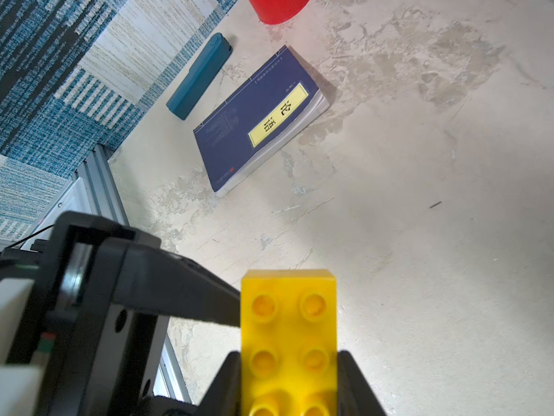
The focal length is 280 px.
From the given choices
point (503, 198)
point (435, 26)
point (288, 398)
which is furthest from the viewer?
point (435, 26)

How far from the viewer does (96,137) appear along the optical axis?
1.966 feet

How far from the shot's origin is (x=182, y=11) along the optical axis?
53.5cm

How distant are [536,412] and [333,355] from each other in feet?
0.708

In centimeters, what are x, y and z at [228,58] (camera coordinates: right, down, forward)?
(-7.9, -23.2, 47.3)

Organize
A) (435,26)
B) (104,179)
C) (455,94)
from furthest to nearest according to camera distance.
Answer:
(104,179)
(435,26)
(455,94)

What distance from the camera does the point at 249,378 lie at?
0.283 feet

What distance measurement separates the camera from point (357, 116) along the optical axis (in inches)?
12.82

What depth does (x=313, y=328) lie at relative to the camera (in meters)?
0.086

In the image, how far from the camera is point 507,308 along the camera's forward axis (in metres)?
0.208

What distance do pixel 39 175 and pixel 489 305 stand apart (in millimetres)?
767

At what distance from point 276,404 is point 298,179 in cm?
27.2

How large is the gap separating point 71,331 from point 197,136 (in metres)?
0.370

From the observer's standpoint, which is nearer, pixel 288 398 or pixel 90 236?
pixel 288 398

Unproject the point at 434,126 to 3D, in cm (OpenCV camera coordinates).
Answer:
(16.3, -7.8, 27.8)

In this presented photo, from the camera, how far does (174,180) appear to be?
451 millimetres

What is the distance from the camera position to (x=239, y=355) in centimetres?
9.0

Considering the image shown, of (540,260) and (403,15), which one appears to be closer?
(540,260)

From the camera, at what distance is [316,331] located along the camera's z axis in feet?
0.283

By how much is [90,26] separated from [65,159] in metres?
0.252

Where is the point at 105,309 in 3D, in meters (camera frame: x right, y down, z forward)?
(-0.062, 0.035, 0.103)

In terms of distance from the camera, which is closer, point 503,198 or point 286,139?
point 503,198

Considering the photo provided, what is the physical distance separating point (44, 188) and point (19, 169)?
0.184ft
